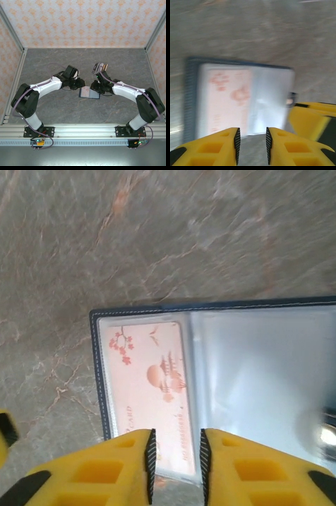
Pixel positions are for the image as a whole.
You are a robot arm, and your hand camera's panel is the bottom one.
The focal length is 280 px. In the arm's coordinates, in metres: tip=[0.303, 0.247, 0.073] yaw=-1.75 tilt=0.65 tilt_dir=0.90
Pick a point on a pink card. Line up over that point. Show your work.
Pink card: pixel (150, 389)
Spot straight below the gripper: (233, 396)
Error right in the picture ≈ -0.049 m
Error up in the picture ≈ -0.006 m, ignoring height (the point only appears above the landing spot because of the viewpoint)
Picture right, in the arm's axes = (cos(yaw), sin(yaw)) = (cos(-1.75), sin(-1.75)) = (-0.178, -0.984)
Picture up, in the arm's axes = (-sin(yaw), cos(yaw)) = (0.984, -0.178)
Move = error right × picture right + error up × picture up = -0.049 × (-0.178, -0.984) + (-0.006) × (0.984, -0.178) = (0.003, 0.049) m
Target = tip + move = (0.303, 0.247) + (0.003, 0.049) = (0.306, 0.296) m
Length of the move = √(0.003² + 0.049²) = 0.049 m
Lined up before moving (within 0.02 m)? 0.049 ≥ 0.02, so no
